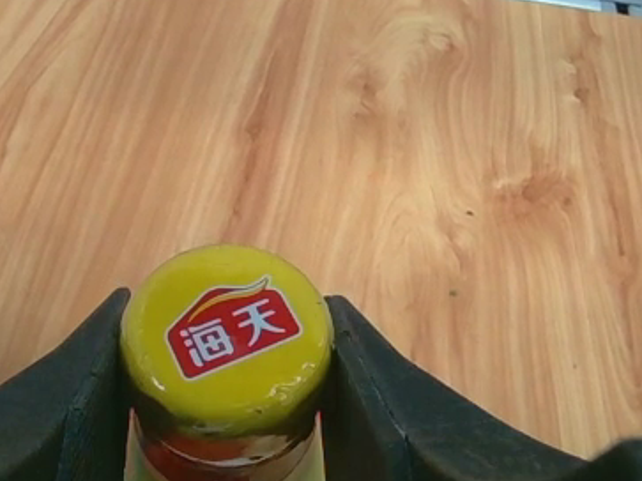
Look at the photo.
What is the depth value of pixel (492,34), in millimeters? 461 millimeters
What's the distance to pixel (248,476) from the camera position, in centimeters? 12 centimeters
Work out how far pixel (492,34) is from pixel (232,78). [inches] 6 inches
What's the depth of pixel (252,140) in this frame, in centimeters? 39 centimeters
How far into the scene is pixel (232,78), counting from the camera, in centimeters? 42 centimeters
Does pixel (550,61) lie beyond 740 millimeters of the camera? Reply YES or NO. NO
